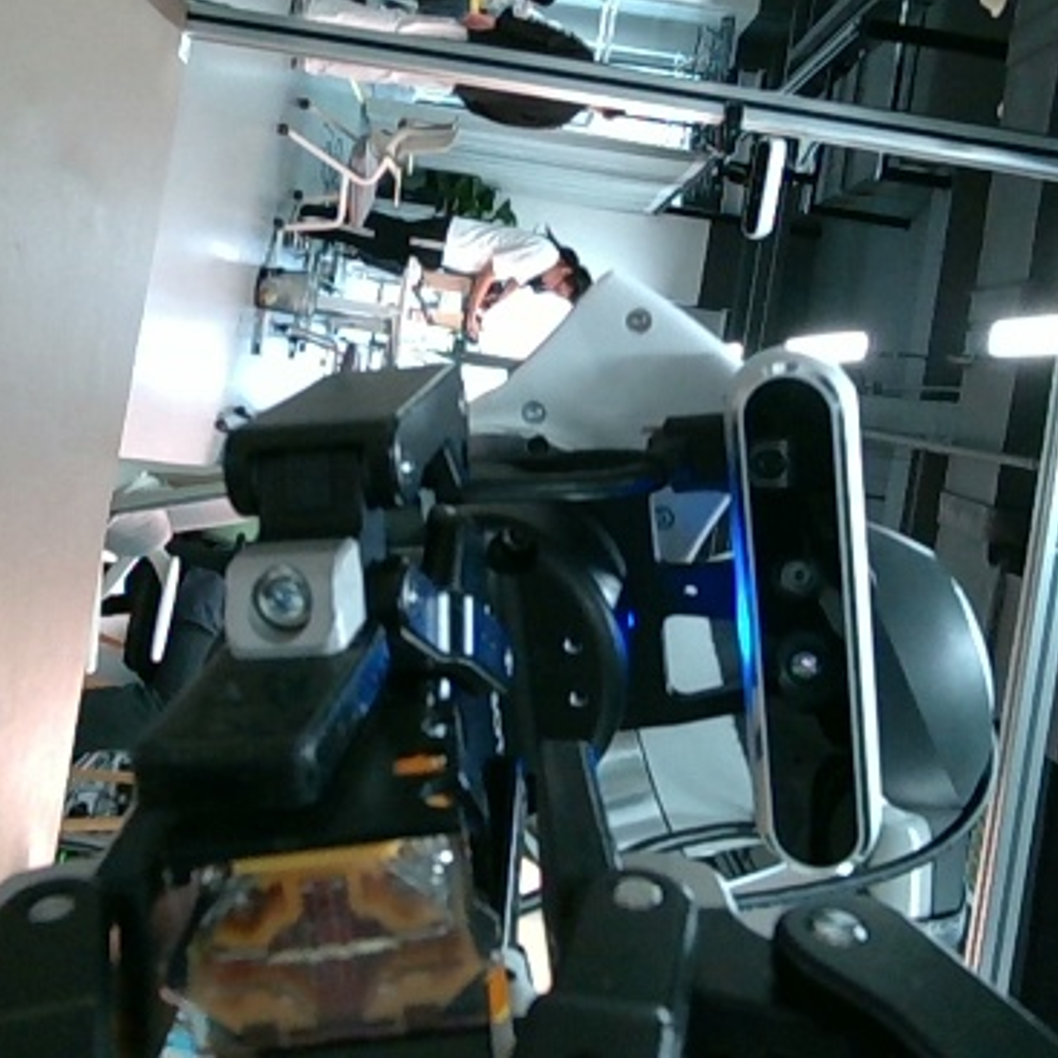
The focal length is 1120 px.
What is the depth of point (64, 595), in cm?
129.4
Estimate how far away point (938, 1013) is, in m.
0.094
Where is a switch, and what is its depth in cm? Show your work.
Location: (347, 958)
Edges: (174, 964), (471, 927)
Size in pixels = sqrt((471 - 174)^2 + (964 - 927)^2) = 299 px
Physical size ≈ 3.3 cm
Depth = focal length * physical size / size in pixels = 1120 * 3.3 / 299 = 12.4 cm
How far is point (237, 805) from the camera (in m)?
0.131
